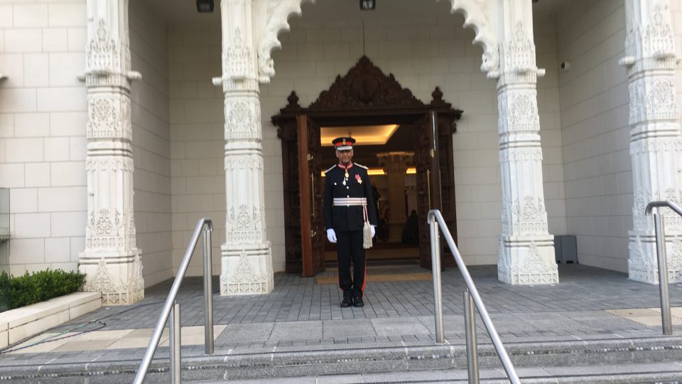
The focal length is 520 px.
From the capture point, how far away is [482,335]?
14.3 feet

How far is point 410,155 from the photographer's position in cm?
1873

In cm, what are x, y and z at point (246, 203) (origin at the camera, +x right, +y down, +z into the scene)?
(-124, 15, 694)

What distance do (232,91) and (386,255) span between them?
21.5 ft

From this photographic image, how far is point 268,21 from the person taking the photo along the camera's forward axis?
715cm

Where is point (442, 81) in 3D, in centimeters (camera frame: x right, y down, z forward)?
(189, -205, 975)

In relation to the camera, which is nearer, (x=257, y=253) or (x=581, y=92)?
(x=257, y=253)

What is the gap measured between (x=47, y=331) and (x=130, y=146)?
2639mm

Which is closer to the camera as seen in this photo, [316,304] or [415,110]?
[316,304]

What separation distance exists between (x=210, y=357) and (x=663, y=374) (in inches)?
128

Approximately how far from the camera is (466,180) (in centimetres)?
967

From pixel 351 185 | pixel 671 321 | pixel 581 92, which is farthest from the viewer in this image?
pixel 581 92

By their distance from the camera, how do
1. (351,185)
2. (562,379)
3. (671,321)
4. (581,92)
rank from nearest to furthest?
(562,379) → (671,321) → (351,185) → (581,92)

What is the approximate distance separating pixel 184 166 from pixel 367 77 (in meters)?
3.69

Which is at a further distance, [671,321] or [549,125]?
[549,125]

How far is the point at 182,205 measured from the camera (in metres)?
9.41

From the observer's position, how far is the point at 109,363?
3.88 meters

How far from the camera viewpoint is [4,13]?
6.87 meters

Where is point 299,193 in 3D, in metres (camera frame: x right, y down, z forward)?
(-0.70, 0.03, 8.78)

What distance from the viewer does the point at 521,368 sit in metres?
3.90

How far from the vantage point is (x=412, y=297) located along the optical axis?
6449 millimetres

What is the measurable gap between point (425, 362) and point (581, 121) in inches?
265

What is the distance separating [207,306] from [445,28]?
299 inches
